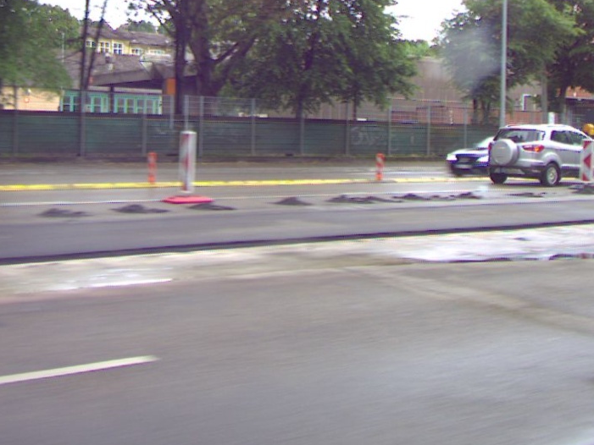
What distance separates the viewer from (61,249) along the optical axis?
30.3 ft

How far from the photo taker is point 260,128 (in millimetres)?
33454

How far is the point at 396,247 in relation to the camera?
10660 mm

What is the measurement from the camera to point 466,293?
310 inches

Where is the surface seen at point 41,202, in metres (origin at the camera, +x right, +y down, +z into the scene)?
(-4.08, -0.28, 13.02)

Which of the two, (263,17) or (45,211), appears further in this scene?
(263,17)

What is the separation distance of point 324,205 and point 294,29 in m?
18.6

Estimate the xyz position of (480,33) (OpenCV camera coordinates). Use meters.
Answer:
(8.62, -8.69, 41.25)

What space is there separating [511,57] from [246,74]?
46.8 ft

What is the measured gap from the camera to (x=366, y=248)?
10499mm

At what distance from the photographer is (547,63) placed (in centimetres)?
4791

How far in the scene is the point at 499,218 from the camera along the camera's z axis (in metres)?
14.2

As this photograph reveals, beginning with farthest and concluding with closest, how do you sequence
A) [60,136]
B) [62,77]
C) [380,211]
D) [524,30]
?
[524,30] → [60,136] → [62,77] → [380,211]

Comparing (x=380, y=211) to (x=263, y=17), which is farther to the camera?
(x=263, y=17)

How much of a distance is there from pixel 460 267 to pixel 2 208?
671 centimetres

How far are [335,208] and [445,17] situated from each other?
3041cm

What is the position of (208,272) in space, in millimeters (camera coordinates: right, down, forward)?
(-845, 464, 8060)

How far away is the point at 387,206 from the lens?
47.8 ft

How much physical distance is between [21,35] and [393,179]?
12.4 meters

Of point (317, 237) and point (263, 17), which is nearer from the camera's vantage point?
point (317, 237)

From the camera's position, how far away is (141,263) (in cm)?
876

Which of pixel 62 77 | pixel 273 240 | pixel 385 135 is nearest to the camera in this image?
pixel 273 240

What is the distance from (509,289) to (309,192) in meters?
8.54
